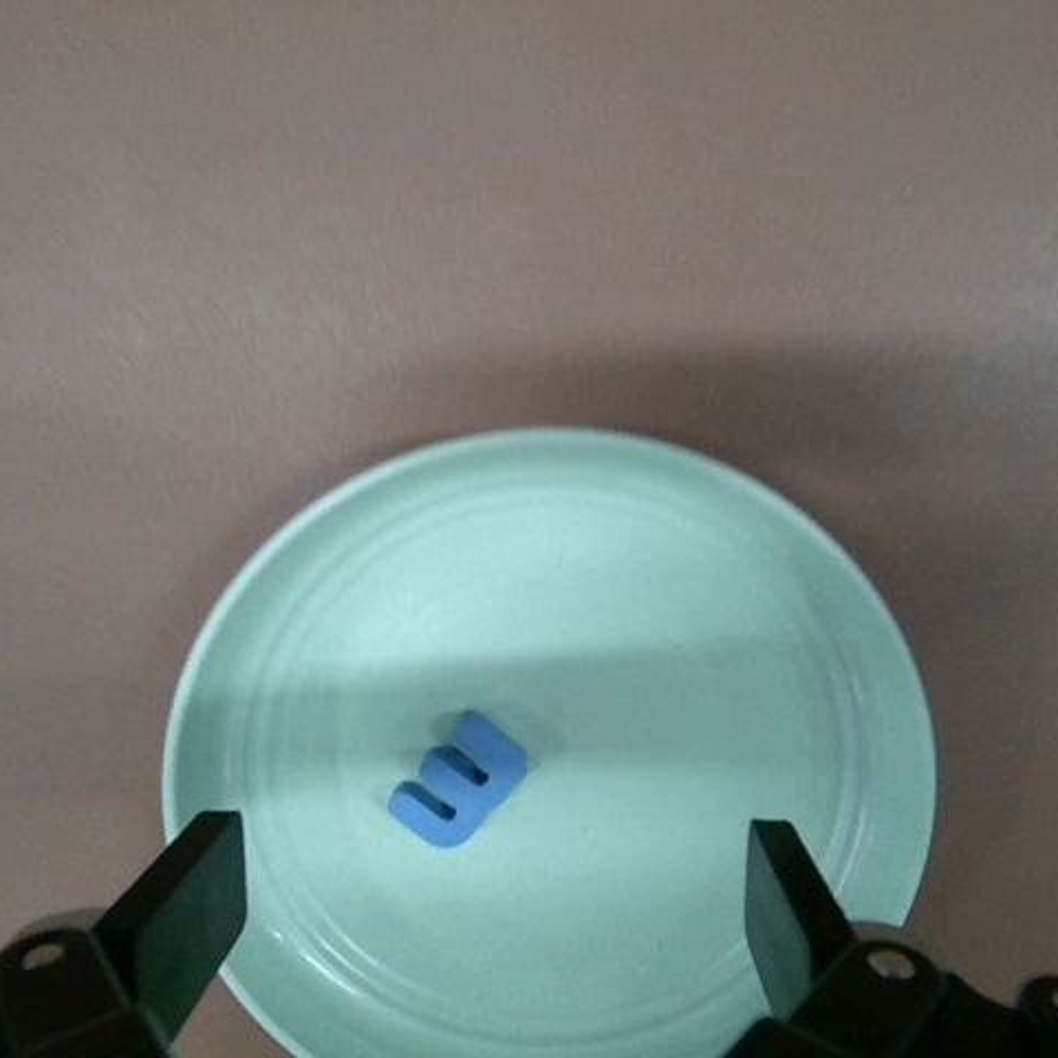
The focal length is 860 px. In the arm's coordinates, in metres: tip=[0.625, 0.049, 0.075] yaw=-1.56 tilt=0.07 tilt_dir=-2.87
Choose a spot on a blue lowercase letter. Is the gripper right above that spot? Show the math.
Blue lowercase letter: at (461, 781)
Spot straight below the gripper: (509, 719)
Offset right in the picture ≈ -0.013 m
Offset up in the picture ≈ -0.016 m
Picture right, in the arm's axes = (cos(yaw), sin(yaw)) = (cos(-1.56), sin(-1.56)) = (0.011, -1.000)
Picture up, in the arm's axes = (-sin(yaw), cos(yaw)) = (1.000, 0.011)
Move = offset right * picture right + offset up * picture up = -0.013 * (0.011, -1.000) + (-0.016) * (1.000, 0.011) = (-0.016, 0.013) m
Target = tip + move = (0.625, 0.049) + (-0.016, 0.013) = (0.609, 0.062) m
Distance to move = sqrt((-0.016)^2 + 0.013^2) = 0.021 m
Lined up (within 0.02 m)? 0.021 >= 0.02, so no
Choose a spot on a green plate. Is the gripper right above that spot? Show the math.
Green plate: at (283, 640)
Spot straight below the gripper: (509, 719)
Offset right in the picture ≈ -0.058 m
Offset up in the picture ≈ 0.027 m
Picture right, in the arm's axes = (cos(yaw), sin(yaw)) = (cos(-1.56), sin(-1.56)) = (0.011, -1.000)
Picture up, in the arm's axes = (-sin(yaw), cos(yaw)) = (1.000, 0.011)
Move = offset right * picture right + offset up * picture up = -0.058 * (0.011, -1.000) + 0.027 * (1.000, 0.011) = (0.026, 0.058) m
Target = tip + move = (0.625, 0.049) + (0.026, 0.058) = (0.651, 0.107) m
Distance to move = sqrt(0.026^2 + 0.058^2) = 0.064 m
Lined up (within 0.02 m)? 0.064 >= 0.02, so no
